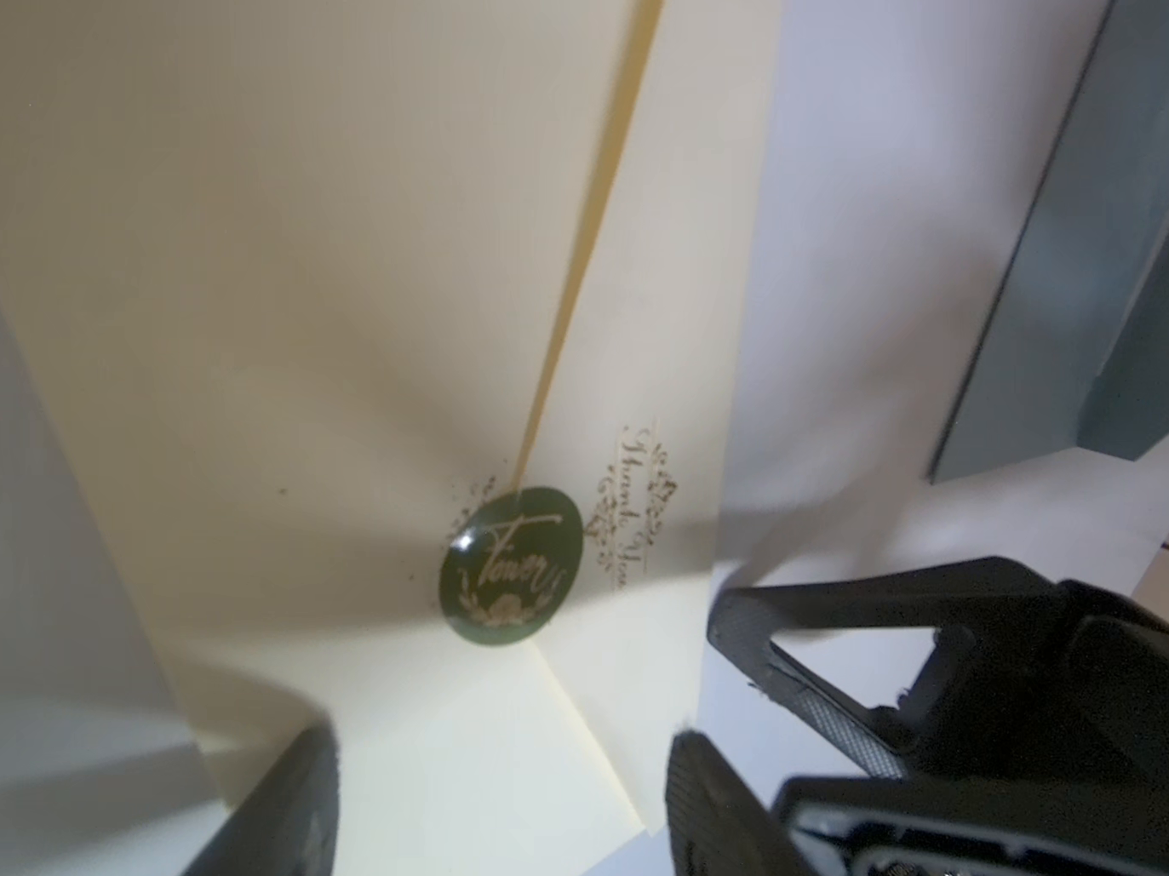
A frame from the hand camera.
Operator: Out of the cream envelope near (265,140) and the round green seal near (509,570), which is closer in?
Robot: It's the cream envelope.
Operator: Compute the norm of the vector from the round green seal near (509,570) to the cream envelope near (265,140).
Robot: Somewhere around 7.4 centimetres.
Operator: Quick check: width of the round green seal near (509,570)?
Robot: It's about 3.1 centimetres across.
